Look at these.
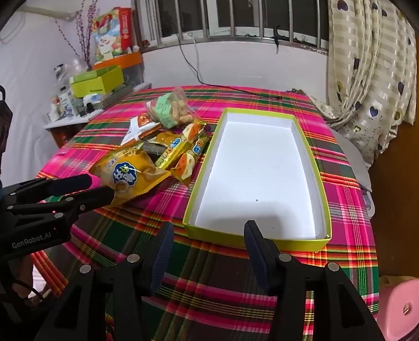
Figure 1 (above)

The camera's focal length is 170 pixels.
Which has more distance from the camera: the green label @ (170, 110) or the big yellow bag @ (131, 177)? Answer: green label
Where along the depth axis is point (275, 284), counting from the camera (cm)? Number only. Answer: 6
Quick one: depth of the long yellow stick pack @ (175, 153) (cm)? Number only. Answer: 25
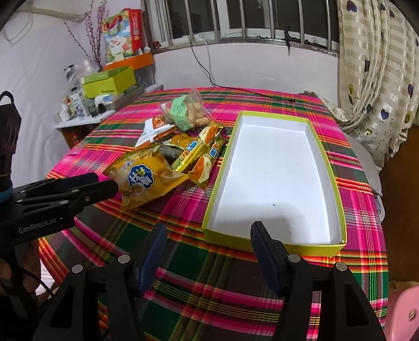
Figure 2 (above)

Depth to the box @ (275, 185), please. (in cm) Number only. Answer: 22
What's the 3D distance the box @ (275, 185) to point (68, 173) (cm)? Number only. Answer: 45
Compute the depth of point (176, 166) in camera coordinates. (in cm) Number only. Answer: 24
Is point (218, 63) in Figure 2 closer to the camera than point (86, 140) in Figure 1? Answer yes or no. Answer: No
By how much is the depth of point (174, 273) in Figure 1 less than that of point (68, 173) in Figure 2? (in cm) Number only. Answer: 17
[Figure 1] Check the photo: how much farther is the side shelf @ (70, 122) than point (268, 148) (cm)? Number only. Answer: 33
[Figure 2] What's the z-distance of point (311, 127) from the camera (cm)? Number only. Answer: 29
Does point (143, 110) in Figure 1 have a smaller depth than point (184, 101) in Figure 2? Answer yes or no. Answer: No
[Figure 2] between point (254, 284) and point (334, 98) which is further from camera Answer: point (334, 98)
